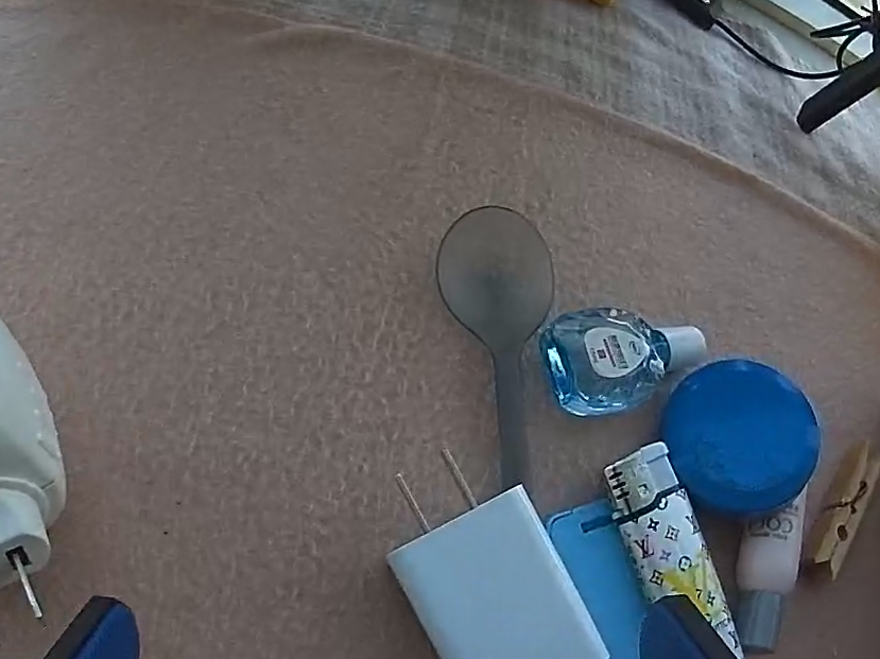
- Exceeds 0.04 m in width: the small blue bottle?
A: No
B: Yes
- A
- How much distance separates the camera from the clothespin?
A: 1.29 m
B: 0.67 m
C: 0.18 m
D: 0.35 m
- C
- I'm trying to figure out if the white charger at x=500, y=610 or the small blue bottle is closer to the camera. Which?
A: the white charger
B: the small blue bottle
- A
